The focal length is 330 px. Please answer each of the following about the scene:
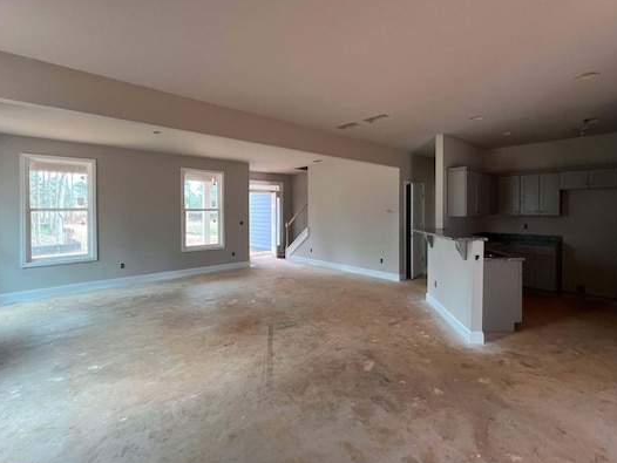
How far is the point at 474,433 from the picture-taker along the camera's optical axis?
2.14m

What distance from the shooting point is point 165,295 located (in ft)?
19.1

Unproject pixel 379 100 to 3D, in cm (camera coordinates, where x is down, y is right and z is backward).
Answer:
(-145, 79, -349)

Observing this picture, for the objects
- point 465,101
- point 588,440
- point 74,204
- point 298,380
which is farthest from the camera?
point 74,204

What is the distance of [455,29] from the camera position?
207cm

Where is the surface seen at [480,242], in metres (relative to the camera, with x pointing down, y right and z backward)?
(0.11, 1.92, -3.53)

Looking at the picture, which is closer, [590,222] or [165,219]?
[590,222]

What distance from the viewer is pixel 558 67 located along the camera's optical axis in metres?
2.57

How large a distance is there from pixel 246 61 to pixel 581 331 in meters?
4.69

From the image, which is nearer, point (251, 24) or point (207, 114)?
point (251, 24)

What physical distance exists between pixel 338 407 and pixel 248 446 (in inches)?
27.2

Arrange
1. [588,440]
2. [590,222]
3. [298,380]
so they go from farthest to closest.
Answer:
[590,222] → [298,380] → [588,440]

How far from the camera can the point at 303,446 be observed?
83.3 inches

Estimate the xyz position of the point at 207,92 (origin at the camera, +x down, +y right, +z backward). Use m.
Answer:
(-1.44, -1.03, -3.38)

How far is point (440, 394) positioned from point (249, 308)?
10.1ft

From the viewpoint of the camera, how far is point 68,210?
6131 millimetres

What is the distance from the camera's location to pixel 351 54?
2.49 metres

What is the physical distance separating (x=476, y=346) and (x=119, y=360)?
363 cm

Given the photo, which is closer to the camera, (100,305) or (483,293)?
(483,293)

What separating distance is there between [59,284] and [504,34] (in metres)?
7.27

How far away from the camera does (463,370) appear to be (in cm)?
295

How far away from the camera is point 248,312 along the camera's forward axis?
483 cm

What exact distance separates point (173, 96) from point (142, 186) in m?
3.89
